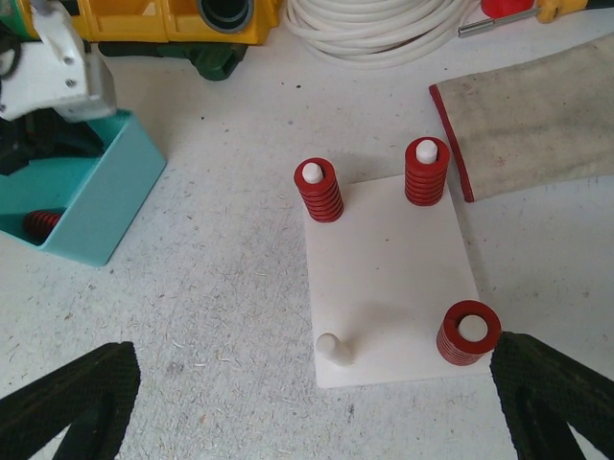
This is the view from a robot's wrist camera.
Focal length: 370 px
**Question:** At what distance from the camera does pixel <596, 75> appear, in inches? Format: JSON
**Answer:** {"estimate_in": 12.1}

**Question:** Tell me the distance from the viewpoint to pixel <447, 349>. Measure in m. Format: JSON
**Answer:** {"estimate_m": 0.223}

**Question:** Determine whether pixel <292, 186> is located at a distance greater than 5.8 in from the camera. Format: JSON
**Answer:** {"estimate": true}

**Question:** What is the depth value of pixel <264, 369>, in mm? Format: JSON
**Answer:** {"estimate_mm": 285}

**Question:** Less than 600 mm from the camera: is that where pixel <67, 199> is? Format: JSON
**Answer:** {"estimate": true}

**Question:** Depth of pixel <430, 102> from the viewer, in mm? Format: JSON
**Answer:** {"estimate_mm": 355}

